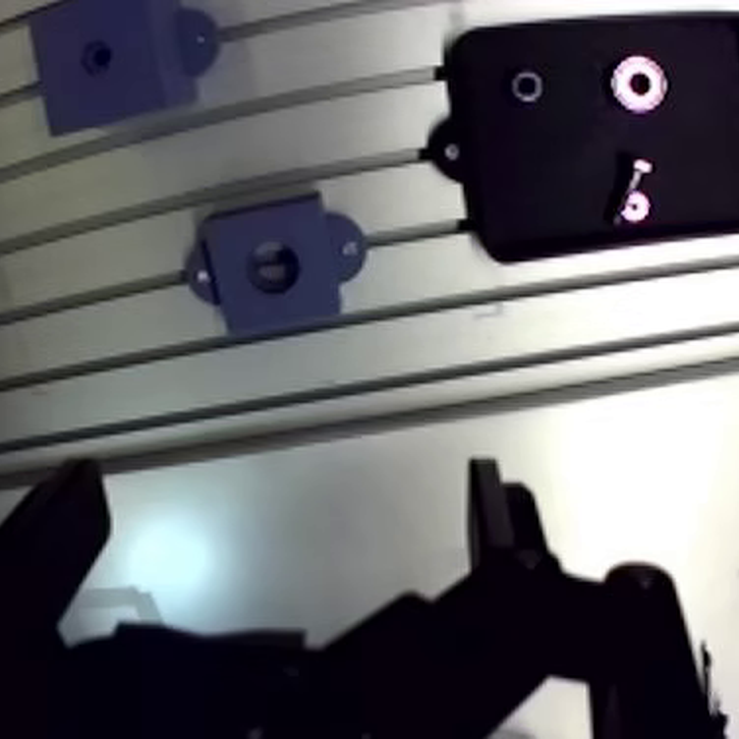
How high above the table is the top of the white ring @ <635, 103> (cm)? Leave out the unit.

1.5

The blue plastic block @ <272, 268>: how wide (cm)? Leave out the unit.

7.7

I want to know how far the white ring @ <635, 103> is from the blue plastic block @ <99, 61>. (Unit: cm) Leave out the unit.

32.3

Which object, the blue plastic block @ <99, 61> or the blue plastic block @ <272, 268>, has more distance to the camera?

blue plastic block @ <272, 268>

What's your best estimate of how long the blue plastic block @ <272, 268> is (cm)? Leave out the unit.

11.5

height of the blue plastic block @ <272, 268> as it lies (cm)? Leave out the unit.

2.5

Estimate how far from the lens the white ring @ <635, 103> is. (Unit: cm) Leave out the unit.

43.5

